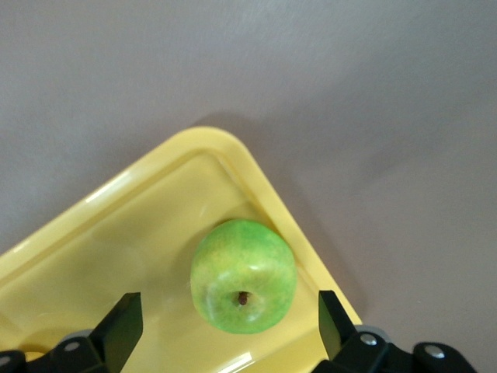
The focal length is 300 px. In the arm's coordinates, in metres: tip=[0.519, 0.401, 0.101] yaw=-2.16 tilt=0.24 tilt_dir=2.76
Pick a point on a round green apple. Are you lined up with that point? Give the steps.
Round green apple: at (244, 271)
Going straight down, the gripper lands at: (230, 257)
Offset right in the picture ≈ 0.009 m
Offset up in the picture ≈ -0.007 m
Picture right, in the arm's axes = (cos(yaw), sin(yaw)) = (cos(-2.16), sin(-2.16)) = (-0.556, -0.831)
Picture up, in the arm's axes = (-sin(yaw), cos(yaw)) = (0.831, -0.556)
Move = offset right × picture right + offset up × picture up = 0.009 × (-0.556, -0.831) + (-0.007) × (0.831, -0.556) = (-0.011, -0.004) m
New position = tip + move = (0.519, 0.401) + (-0.011, -0.004) = (0.508, 0.397) m
Distance to move = √((-0.011)² + (-0.004)²) = 0.012 m
Lined up (within 0.02 m)? 0.012 < 0.02, so yes
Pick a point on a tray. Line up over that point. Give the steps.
Tray: at (130, 237)
Going straight down, the gripper lands at: (230, 257)
Offset right in the picture ≈ -0.086 m
Offset up in the picture ≈ -0.014 m (measured in the arm's xy plane; from this camera angle, the point appears above the landing spot)
Picture right, in the arm's axes = (cos(yaw), sin(yaw)) = (cos(-2.16), sin(-2.16)) = (-0.556, -0.831)
Picture up, in the arm's axes = (-sin(yaw), cos(yaw)) = (0.831, -0.556)
Move = offset right × picture right + offset up × picture up = -0.086 × (-0.556, -0.831) + (-0.014) × (0.831, -0.556) = (0.036, 0.079) m
New position = tip + move = (0.519, 0.401) + (0.036, 0.079) = (0.555, 0.480) m
Distance to move = √(0.036² + 0.079²) = 0.087 m
Lined up to begin with (within 0.02 m)? 0.087 ≥ 0.02, so no
